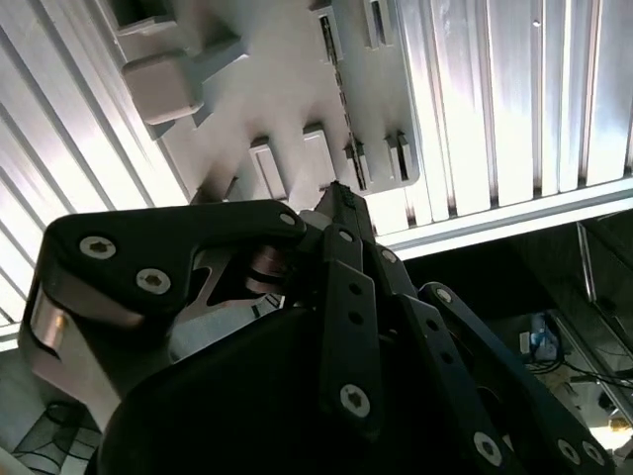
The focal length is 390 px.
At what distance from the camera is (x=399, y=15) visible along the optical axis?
0.947 feet

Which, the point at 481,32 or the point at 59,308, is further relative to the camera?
the point at 481,32

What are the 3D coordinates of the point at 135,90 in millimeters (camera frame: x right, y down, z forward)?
(-84, -67, 183)

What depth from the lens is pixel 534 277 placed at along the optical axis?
119.9cm

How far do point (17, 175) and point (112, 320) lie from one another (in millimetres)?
386

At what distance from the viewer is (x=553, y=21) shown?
0.949 feet

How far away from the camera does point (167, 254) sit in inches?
3.28

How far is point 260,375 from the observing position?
0.071 meters

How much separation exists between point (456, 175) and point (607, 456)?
29.9 cm

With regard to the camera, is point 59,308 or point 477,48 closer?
point 59,308

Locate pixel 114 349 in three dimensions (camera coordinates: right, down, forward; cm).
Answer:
(-3.7, 2.1, 7.2)

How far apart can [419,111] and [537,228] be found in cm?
17.3

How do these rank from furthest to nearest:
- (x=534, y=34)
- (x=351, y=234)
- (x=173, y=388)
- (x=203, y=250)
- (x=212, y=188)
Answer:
1. (x=212, y=188)
2. (x=534, y=34)
3. (x=351, y=234)
4. (x=203, y=250)
5. (x=173, y=388)

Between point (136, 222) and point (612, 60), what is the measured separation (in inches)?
14.63

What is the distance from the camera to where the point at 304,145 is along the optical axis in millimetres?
338

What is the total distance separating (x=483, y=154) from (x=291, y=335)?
0.319 metres

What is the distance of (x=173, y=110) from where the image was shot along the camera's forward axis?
0.613 ft

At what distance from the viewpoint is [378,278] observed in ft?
0.383

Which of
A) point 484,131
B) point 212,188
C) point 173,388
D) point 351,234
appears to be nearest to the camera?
point 173,388

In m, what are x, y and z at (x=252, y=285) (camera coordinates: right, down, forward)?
(-0.018, 0.015, 0.113)

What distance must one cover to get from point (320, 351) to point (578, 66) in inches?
13.65

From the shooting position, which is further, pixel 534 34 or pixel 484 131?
pixel 484 131

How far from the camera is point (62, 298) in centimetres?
7.4
